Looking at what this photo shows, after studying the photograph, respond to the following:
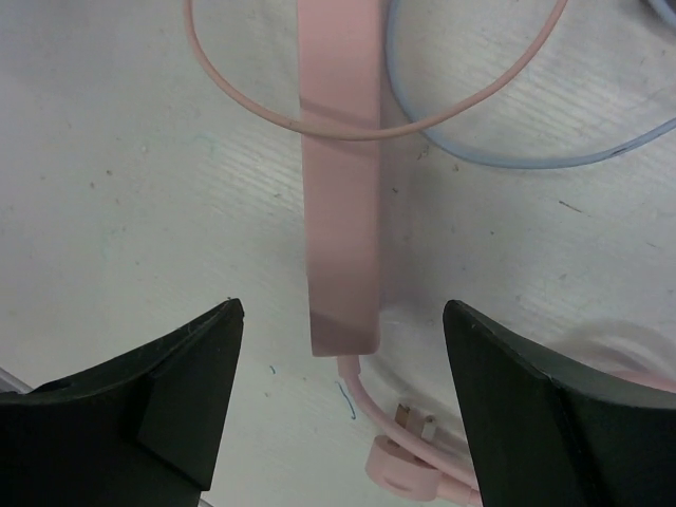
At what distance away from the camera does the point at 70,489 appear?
6.1 cm

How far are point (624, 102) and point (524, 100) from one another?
0.113ft

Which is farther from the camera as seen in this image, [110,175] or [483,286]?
[110,175]

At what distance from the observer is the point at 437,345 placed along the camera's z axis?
0.199 m

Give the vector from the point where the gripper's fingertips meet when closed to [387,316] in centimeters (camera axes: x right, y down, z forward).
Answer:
(2.1, 0.9, 5.3)

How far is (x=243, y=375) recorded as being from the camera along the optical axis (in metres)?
0.239

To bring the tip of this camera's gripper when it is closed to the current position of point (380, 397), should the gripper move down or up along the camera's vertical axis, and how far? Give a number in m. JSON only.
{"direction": "down", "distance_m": 0.054}

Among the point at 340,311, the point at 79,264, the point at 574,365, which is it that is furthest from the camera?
the point at 79,264

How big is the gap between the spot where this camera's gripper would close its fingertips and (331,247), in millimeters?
23

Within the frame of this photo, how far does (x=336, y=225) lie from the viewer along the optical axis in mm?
150

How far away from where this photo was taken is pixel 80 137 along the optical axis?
22.5 cm

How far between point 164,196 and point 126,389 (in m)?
0.169

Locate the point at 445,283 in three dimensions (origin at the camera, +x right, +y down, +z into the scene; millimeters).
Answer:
(45, 11, 189)

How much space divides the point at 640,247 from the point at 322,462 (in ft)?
0.640

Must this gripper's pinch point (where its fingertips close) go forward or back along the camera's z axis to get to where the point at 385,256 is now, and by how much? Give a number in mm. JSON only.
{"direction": "forward", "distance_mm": 44}

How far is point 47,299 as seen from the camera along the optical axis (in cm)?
27.0

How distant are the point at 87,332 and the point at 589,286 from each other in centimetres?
28.9

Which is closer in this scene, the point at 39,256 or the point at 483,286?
the point at 483,286

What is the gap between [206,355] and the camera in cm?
11.1

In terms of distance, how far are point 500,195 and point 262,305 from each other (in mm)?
130

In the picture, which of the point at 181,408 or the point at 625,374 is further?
the point at 625,374

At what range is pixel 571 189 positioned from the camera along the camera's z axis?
163mm

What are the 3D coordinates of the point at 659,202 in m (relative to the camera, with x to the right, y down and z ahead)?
(0.119, -0.022, 0.156)

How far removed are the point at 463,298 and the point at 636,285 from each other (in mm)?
68

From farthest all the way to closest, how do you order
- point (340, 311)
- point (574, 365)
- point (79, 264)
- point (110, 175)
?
1. point (79, 264)
2. point (110, 175)
3. point (340, 311)
4. point (574, 365)

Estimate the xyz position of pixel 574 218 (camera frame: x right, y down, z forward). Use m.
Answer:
(0.092, -0.017, 0.166)

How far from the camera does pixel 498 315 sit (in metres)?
0.186
